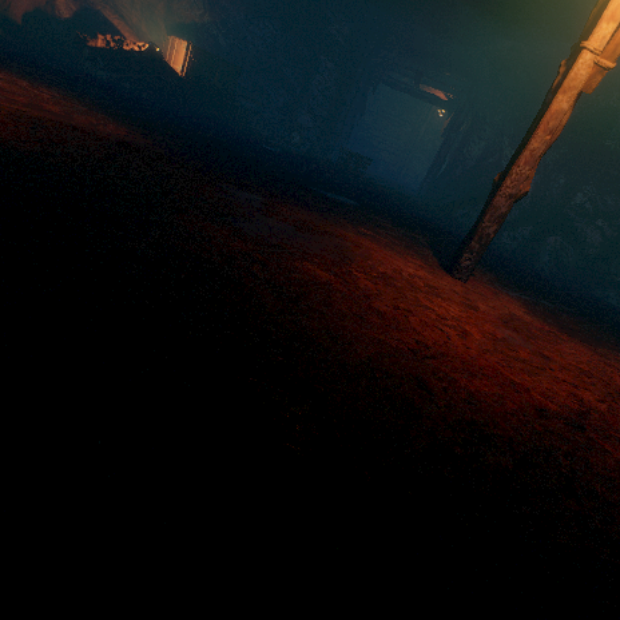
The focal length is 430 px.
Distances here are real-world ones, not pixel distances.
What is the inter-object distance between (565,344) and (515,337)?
0.95 m

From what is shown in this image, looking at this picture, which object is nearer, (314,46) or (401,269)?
(401,269)

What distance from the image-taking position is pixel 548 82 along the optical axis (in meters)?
12.7

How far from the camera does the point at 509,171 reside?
5641mm

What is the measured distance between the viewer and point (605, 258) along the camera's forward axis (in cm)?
1201

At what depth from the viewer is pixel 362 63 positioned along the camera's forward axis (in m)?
16.6

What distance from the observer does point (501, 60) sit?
13396 mm

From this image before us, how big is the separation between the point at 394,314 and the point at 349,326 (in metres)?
0.80

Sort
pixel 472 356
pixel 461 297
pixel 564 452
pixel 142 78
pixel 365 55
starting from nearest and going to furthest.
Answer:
pixel 564 452
pixel 472 356
pixel 461 297
pixel 142 78
pixel 365 55

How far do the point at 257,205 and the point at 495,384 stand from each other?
10.8 ft

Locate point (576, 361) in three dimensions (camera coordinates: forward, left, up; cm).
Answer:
(449, -270, -54)

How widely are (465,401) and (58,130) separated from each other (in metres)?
4.40

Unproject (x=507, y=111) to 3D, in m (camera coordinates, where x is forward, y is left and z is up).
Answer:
(15.03, -6.52, 6.57)

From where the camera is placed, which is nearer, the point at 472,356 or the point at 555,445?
the point at 555,445

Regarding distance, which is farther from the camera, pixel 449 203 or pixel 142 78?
pixel 449 203

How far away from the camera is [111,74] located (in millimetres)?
11903

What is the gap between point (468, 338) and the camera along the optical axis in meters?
3.77

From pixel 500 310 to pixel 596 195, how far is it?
31.5 ft

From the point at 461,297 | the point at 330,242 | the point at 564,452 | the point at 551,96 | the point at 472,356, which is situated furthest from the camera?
the point at 551,96

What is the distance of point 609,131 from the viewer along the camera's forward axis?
443 inches

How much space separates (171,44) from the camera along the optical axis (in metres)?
14.3

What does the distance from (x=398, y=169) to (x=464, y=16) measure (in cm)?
1346

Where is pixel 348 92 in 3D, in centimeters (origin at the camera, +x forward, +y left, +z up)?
(1704, -141, 830)
